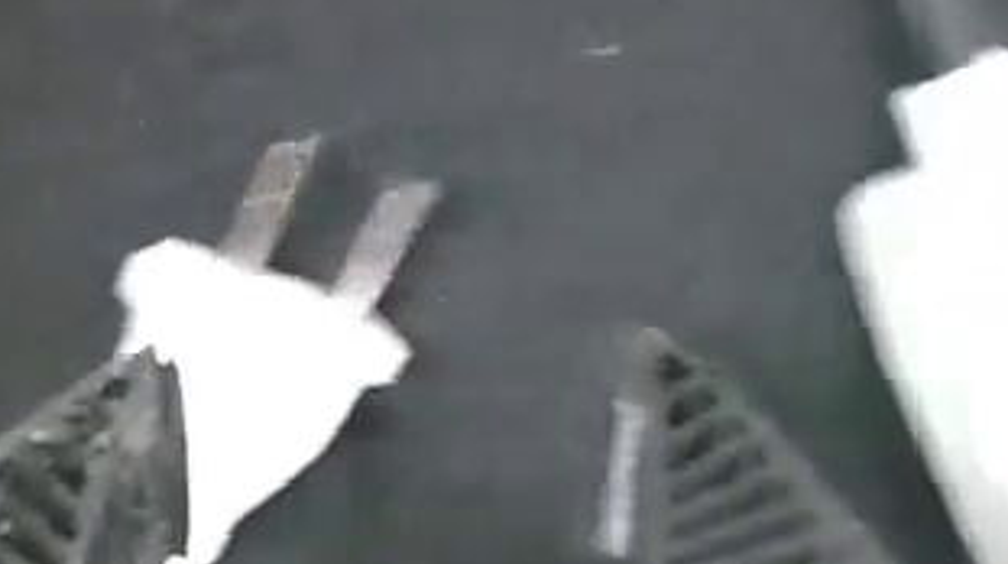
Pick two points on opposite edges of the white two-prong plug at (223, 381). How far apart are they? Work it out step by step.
True size ≈ 2.5 cm
Endpoints: (117, 292), (316, 459)
Size in the image = sqrt((316 - 117)^2 + (459 - 292)^2) = 260 px
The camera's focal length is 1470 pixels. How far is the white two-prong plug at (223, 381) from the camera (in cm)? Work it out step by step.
Depth = focal length * true size / size in the image = 1470 * 2.5 / 260 = 14.1 cm
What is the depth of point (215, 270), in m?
0.142
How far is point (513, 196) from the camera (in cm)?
14.3
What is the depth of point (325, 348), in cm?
14.2
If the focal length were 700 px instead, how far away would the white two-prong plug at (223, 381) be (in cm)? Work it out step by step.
Depth = focal length * true size / size in the image = 700 * 2.5 / 260 = 6.7 cm
